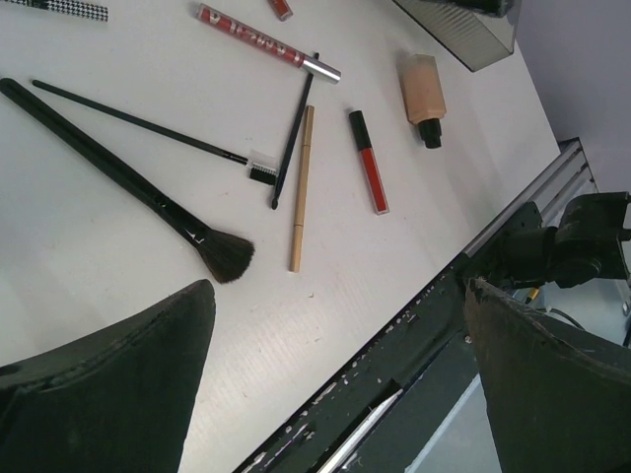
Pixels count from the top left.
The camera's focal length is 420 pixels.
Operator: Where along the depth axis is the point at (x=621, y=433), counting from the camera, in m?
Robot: Approximately 0.062 meters.
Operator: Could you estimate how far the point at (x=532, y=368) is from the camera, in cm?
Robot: 9.2 centimeters.
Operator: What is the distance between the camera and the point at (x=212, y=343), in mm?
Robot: 318 millimeters, roughly.
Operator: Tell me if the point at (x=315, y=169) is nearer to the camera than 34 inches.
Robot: Yes
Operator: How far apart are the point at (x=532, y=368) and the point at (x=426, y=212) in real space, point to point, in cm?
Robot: roughly 37.9 centimeters
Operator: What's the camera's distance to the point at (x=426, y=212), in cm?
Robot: 45.9 centimeters or so.
